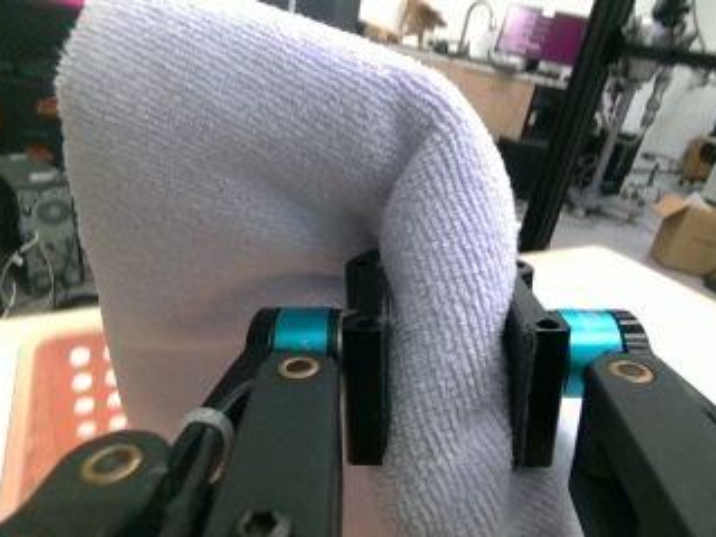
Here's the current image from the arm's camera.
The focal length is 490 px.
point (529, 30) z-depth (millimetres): 3207
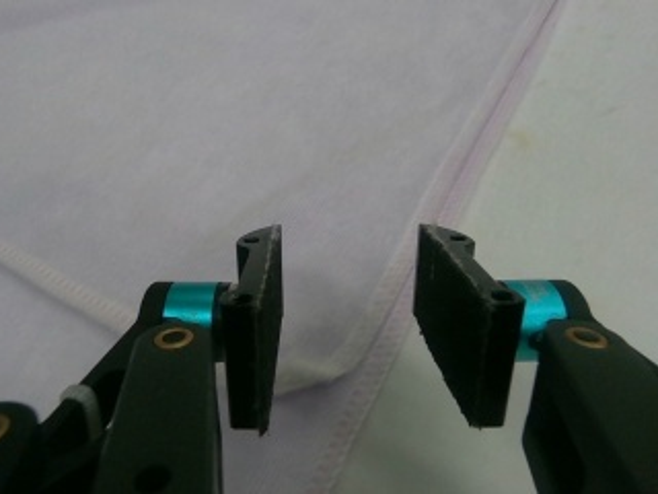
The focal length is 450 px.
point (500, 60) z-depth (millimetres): 190
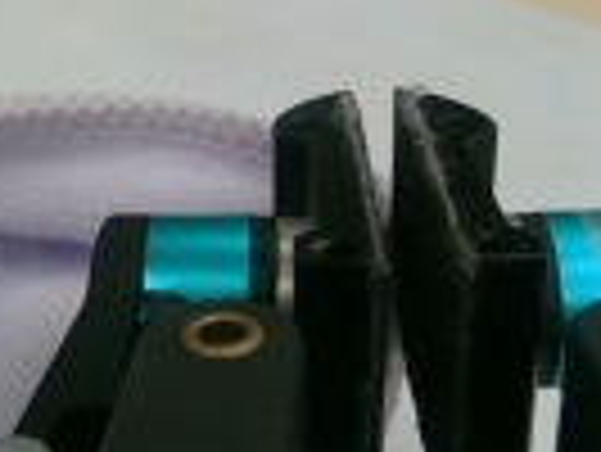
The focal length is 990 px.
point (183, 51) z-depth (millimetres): 311
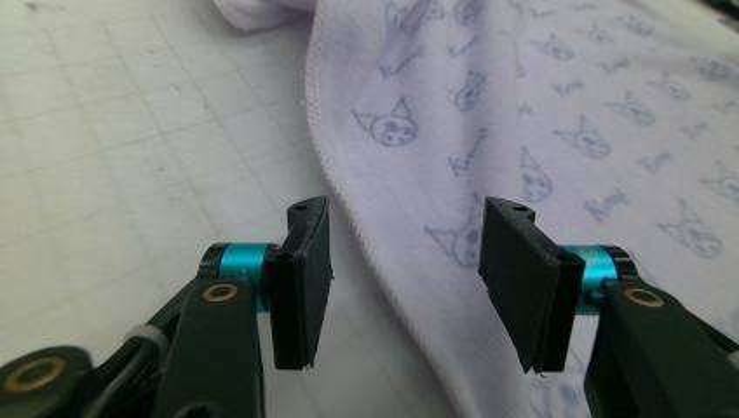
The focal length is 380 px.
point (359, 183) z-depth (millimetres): 127
